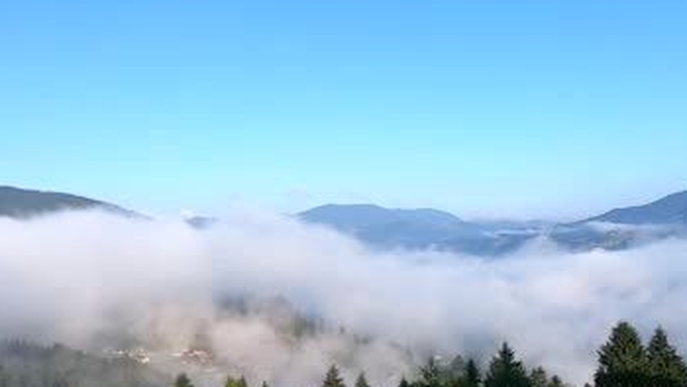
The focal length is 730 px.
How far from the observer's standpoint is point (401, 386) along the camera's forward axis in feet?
156

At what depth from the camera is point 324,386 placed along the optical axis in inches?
2113

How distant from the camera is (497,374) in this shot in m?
39.8

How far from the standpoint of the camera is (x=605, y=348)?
38.5 m

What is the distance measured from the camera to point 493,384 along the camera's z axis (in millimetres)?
39660
